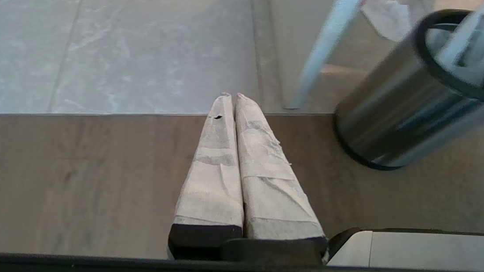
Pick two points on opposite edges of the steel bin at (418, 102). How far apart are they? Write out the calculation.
Actual size ≈ 22.3 cm
Endpoints: (390, 52), (443, 144)
Apparent size = √((443 - 390)² + (144 - 52)²) = 106 px
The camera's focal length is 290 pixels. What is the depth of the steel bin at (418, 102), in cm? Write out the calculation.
Distance = focal length × actual size / apparent size = 290 × 22.3 / 106 = 61.0 cm
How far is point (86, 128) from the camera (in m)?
0.791
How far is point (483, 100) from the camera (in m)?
0.450
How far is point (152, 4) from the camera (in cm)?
101.4
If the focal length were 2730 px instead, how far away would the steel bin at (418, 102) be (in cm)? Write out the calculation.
Distance = focal length × actual size / apparent size = 2730 × 22.3 / 106 = 574.3 cm
